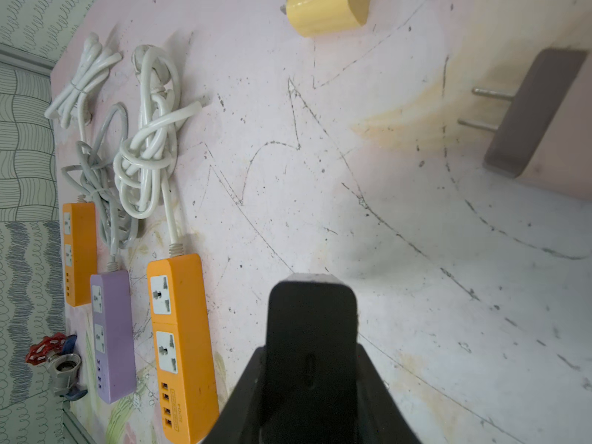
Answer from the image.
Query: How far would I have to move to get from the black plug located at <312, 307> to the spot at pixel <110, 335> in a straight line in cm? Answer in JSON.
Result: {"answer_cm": 38.5}
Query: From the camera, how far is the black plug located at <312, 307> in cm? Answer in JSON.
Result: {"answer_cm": 8.0}
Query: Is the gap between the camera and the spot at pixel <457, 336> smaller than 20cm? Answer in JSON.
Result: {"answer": true}
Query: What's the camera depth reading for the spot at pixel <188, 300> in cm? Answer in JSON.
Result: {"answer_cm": 24.2}
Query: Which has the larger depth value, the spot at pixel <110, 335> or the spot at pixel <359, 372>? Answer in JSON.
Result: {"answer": "spot at pixel <110, 335>"}
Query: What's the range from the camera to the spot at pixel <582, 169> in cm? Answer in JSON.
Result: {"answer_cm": 7.9}
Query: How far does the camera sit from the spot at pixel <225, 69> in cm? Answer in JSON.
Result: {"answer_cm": 22.5}
